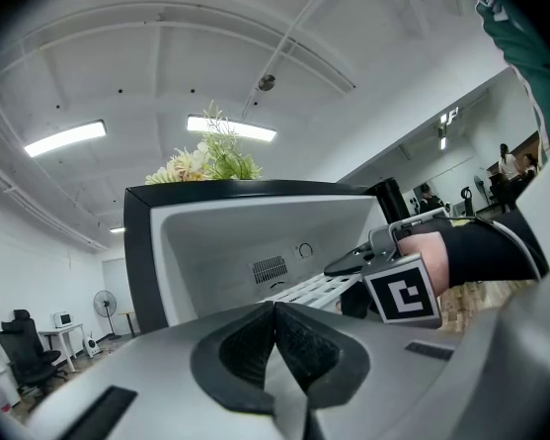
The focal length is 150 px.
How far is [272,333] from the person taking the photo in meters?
0.095

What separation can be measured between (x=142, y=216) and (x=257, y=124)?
10.574 ft

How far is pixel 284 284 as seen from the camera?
0.338 metres

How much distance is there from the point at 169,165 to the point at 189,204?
0.068m

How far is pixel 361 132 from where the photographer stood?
7.033ft

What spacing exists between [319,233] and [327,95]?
326.6 cm

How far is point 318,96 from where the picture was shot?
93.09 inches

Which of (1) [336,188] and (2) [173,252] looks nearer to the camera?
(2) [173,252]

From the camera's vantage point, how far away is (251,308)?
0.088m

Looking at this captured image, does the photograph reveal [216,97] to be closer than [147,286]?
No

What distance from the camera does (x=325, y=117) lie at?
2.637 m

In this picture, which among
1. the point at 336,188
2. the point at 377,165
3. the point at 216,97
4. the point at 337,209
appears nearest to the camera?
the point at 336,188

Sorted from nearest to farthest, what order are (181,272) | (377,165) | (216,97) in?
(181,272)
(216,97)
(377,165)

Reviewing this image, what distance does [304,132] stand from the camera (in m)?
3.136

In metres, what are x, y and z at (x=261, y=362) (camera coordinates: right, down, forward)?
(-0.009, 0.100, 0.079)

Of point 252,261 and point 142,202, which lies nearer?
point 142,202

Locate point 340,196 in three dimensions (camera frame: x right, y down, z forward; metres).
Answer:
(0.100, -0.037, 0.218)

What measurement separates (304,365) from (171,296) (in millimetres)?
98

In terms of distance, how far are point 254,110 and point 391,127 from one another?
228.9 centimetres

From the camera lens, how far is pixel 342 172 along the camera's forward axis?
8.480 feet

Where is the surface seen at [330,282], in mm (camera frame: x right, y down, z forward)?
(83, 92, 203)

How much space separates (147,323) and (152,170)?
400.1 centimetres

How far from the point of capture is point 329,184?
0.696 ft
